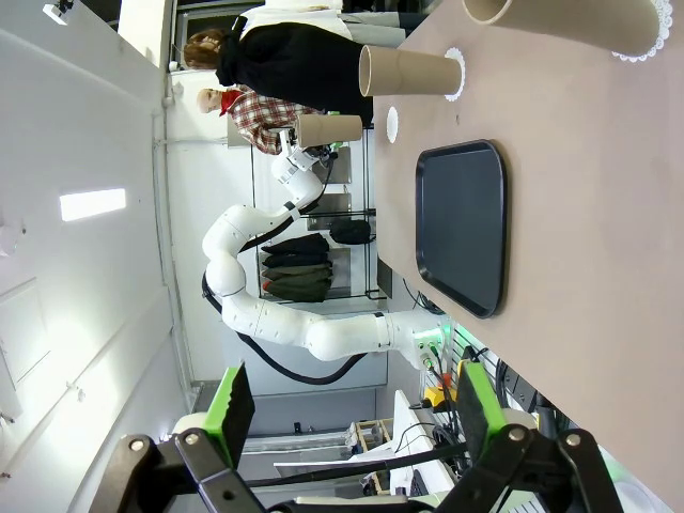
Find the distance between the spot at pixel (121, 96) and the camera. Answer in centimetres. 298.2cm.
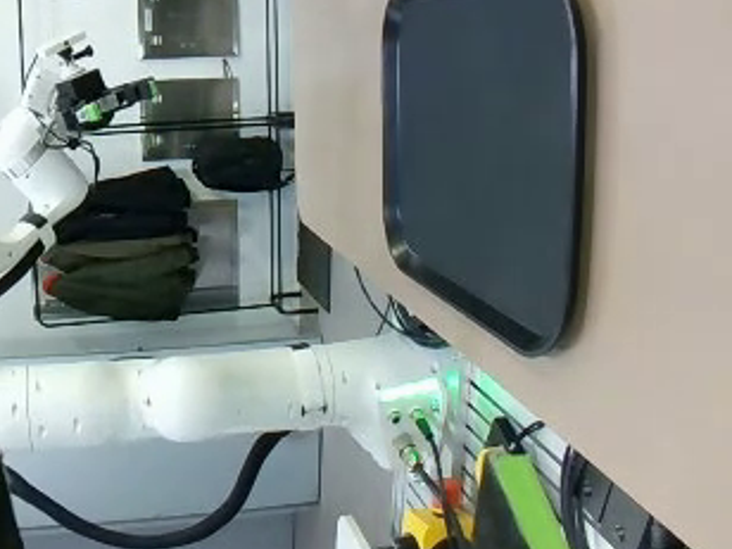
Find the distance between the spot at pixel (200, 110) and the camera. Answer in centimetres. 426.1cm.
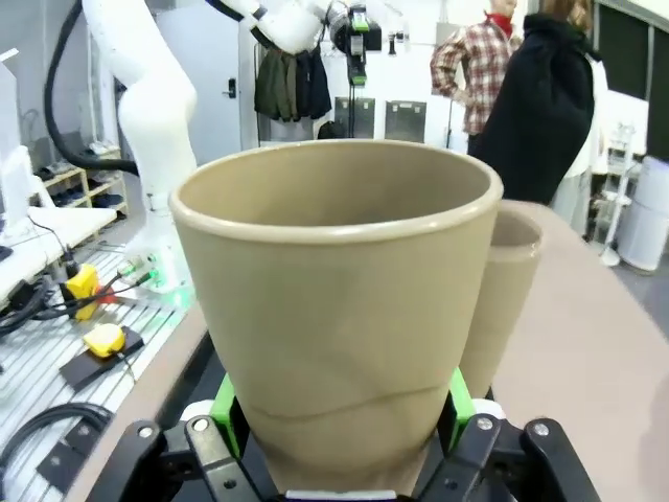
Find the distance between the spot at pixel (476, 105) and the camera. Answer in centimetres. 178.5cm.
